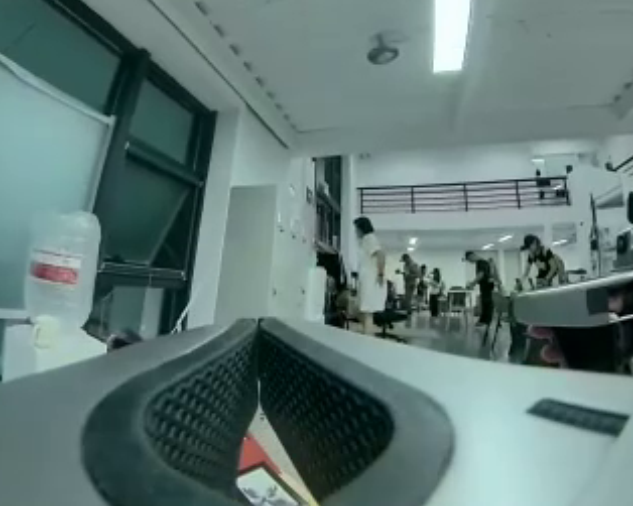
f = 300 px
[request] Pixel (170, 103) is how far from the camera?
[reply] 2.06 m.
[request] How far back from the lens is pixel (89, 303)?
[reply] 0.98 m.
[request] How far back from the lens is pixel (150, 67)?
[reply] 1.67 m.
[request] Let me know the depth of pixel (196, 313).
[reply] 2.24 m.
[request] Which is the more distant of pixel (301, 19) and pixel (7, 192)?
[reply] Pixel (301, 19).
